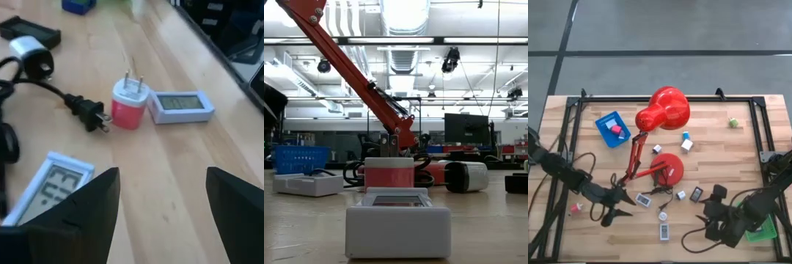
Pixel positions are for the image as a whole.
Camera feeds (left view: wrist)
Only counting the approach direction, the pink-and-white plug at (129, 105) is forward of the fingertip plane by 10 cm.
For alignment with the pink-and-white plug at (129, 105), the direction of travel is left.
